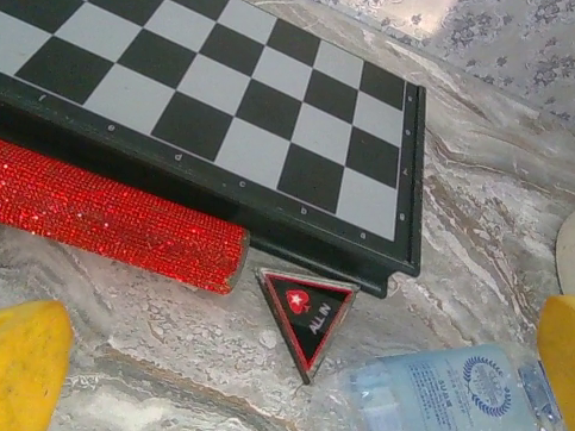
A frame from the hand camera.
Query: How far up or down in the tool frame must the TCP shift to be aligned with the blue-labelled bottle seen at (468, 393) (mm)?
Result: down: 136 mm
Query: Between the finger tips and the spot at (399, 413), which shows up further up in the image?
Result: the finger tips
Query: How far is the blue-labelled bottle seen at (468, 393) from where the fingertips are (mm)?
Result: 182 mm
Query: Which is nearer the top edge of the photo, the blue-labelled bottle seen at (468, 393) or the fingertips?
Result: the fingertips
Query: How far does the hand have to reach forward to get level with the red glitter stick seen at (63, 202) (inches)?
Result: 4.8 in
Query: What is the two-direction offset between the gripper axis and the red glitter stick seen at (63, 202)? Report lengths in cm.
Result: left: 11.5 cm and down: 4.9 cm
